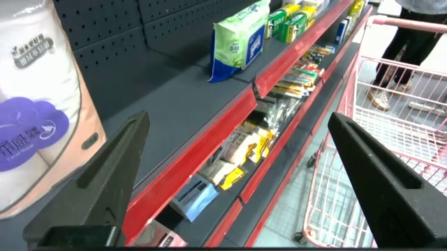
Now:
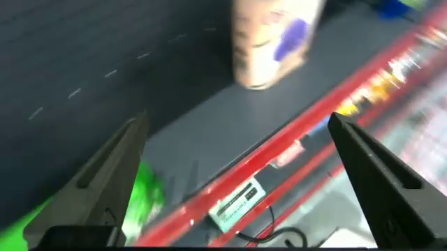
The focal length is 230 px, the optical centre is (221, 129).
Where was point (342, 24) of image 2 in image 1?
[163, 97]
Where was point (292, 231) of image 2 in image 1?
out of view
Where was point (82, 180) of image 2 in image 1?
on the gripper
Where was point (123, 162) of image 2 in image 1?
on the gripper
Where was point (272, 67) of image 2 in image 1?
[2, 179]
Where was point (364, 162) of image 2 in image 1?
on the gripper
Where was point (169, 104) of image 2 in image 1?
out of view
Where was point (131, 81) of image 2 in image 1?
out of view
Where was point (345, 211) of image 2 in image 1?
out of view
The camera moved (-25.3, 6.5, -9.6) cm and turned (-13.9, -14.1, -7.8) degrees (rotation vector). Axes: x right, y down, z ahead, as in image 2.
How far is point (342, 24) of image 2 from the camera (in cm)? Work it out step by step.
Same point in image 1: (163, 97)
Lens distortion: small
Without the rotation = (163, 97) rotated by (13.9, 14.1, 7.8) degrees = (228, 35)
Shift in x = 228 - 342 = -114 px
Pixels from centre = 228 - 221 = 7 px
Depth = (focal length * move right - pixels from centre * move ahead) / shift = (230 * (-25.3) - 7 * (-9.6)) / (-114) = (-5819 - (-67.2)) / (-114) = -5751.8 / (-114) = 50.5 cm
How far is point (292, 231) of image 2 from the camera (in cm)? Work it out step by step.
Same point in image 1: out of view, so can't triangulate
Depth by eye: about 110.4 cm
